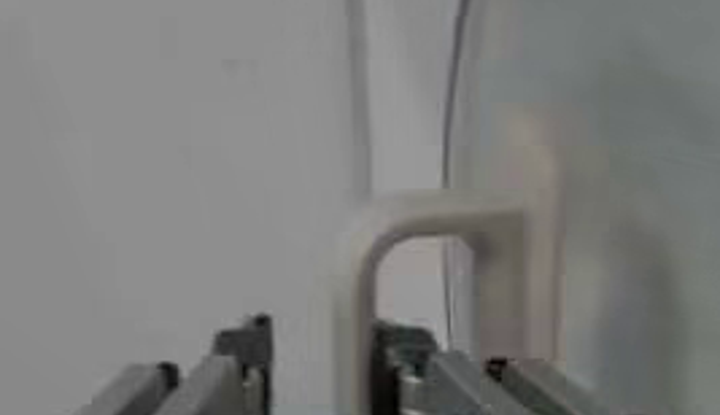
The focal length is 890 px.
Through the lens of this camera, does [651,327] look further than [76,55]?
No

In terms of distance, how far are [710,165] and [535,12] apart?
8.8cm

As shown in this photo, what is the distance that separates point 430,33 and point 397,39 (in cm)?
4.8

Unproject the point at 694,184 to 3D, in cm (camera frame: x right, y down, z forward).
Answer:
(7.2, -0.5, 20.1)

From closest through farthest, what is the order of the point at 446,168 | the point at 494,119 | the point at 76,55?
the point at 494,119 → the point at 446,168 → the point at 76,55

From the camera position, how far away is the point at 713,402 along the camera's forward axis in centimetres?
20.6

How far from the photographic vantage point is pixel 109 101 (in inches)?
17.44

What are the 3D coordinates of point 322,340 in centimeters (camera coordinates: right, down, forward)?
(-2.2, 7.3, 50.2)

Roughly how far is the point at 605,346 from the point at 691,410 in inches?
2.26

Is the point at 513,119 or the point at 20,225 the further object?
the point at 20,225

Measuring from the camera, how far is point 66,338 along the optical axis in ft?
1.524

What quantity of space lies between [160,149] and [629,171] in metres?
0.288

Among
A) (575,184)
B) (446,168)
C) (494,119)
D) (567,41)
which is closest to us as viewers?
(567,41)

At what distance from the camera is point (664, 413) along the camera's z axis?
22.6 cm

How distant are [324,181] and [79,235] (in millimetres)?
133

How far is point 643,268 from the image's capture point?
0.225 metres

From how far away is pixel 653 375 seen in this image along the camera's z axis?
0.746ft

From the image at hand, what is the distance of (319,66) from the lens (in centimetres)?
46.8

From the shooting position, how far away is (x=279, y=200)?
478 millimetres

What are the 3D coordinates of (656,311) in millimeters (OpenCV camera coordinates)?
(70, 24, 223)

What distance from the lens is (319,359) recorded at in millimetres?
504

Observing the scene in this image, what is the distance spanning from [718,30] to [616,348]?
11.3 cm

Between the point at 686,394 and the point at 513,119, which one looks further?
the point at 513,119
